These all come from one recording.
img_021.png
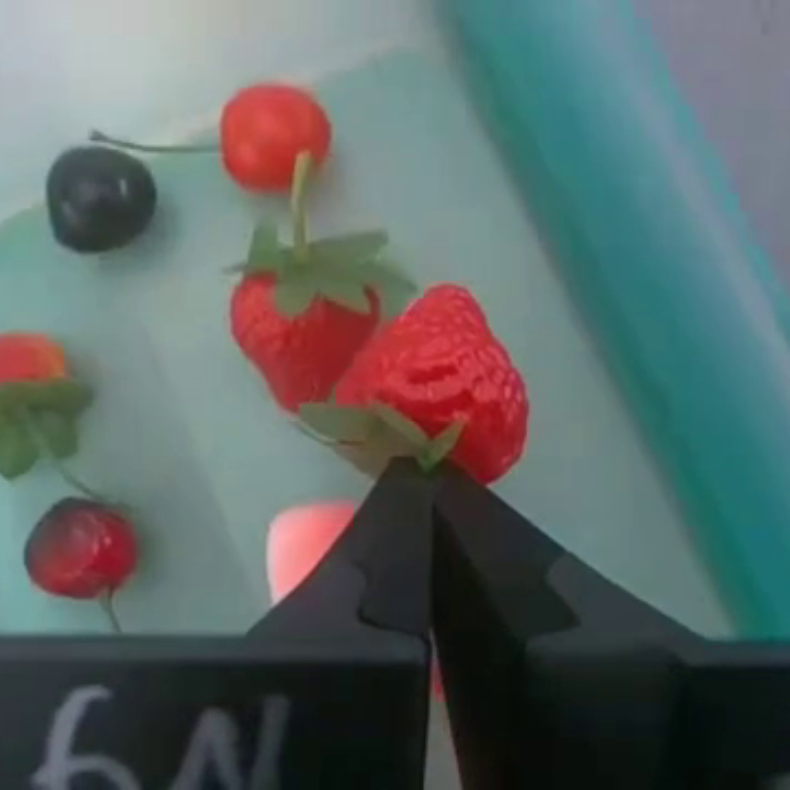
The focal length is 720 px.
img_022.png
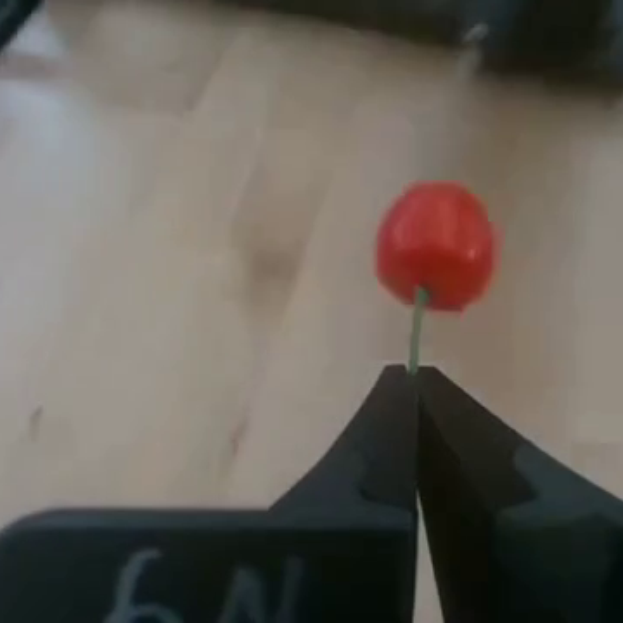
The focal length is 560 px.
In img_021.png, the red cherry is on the left.
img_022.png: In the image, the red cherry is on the right.
